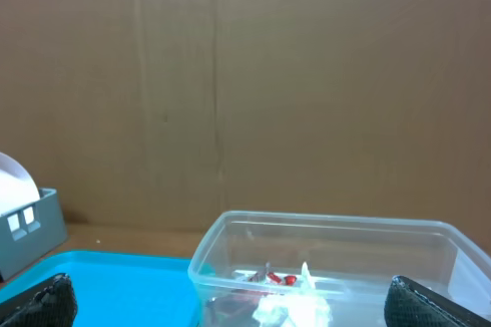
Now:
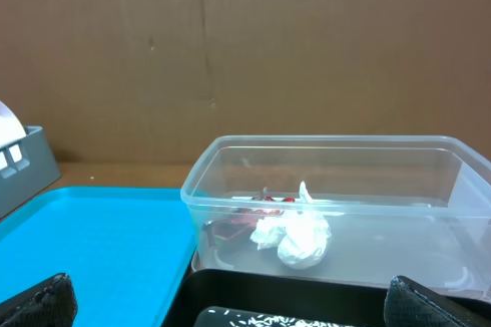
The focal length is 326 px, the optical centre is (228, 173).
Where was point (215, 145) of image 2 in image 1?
[221, 220]
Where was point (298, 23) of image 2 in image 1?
[301, 109]
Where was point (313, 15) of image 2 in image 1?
[314, 102]
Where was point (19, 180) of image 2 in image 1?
[28, 241]
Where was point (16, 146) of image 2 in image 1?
[30, 209]
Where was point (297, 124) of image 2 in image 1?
[299, 199]
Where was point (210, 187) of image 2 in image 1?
[215, 261]
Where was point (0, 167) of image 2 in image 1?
[12, 228]
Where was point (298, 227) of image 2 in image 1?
[299, 309]
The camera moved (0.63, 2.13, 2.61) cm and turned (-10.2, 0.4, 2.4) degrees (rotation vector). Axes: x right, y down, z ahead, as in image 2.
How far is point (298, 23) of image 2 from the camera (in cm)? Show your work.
In image 1: (301, 109)
Lens distortion: small
Corrected for the turn = (301, 109) rotated by (10.2, -0.4, -2.4) degrees = (298, 43)
Disparity in y = 43 - 23 = 20 px
Pixels from centre = 43 - 173 = -130 px
Depth = (focal length · move down - pixels from centre · move ahead) / disparity = (326 · 2.13 - (-130) · 2.61) / 20 = (694.38 - (-339.3)) / 20 = 1033.68 / 20 = 51.7 cm
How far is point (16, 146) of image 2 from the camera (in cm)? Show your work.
In image 1: (30, 209)
Lens distortion: small
Corrected for the turn = (30, 209) rotated by (10.2, -0.4, -2.4) degrees = (29, 159)
Disparity in x = 29 - 16 = 13 px
Pixels from centre = 29 - 228 = -199 px
Depth = (focal length · move right - pixels from centre · move ahead) / disparity = (326 · 0.63 - (-199) · 2.61) / 13 = (205.38 - (-519.39)) / 13 = 724.77 / 13 = 55.8 cm
